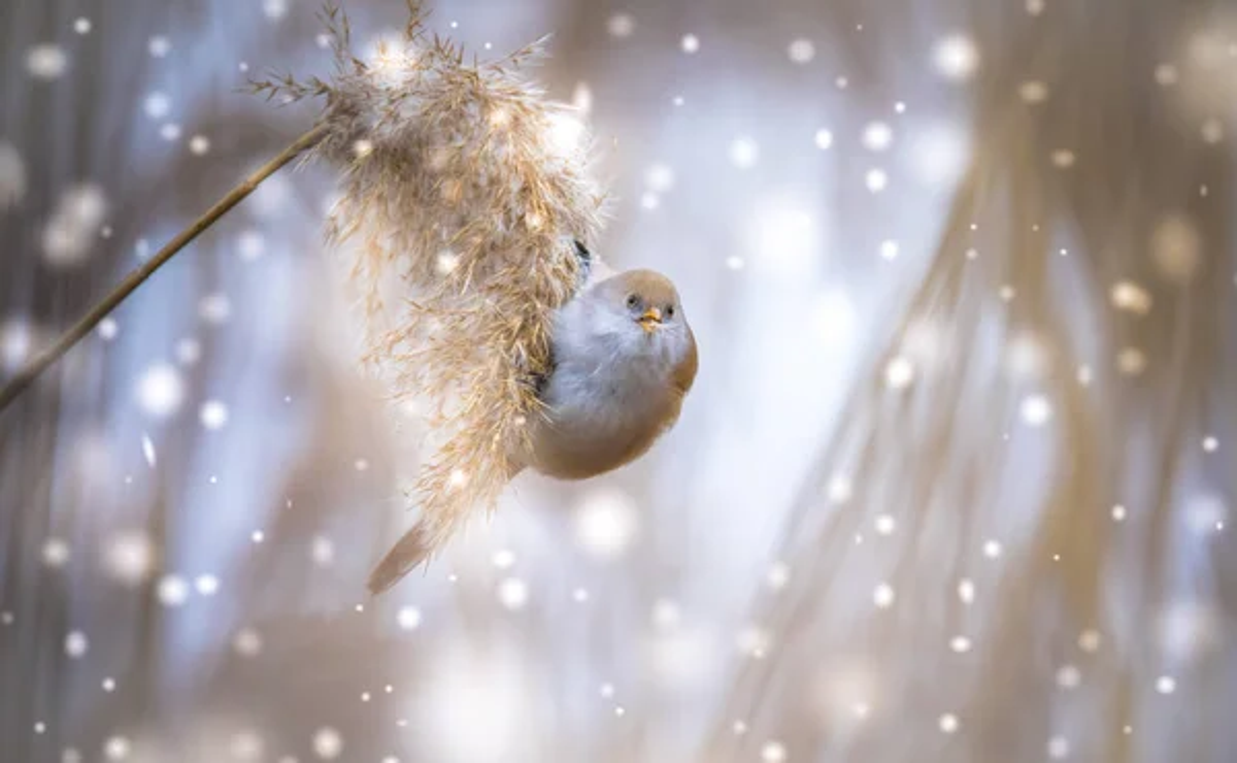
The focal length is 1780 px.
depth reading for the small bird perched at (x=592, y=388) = 54.7 cm
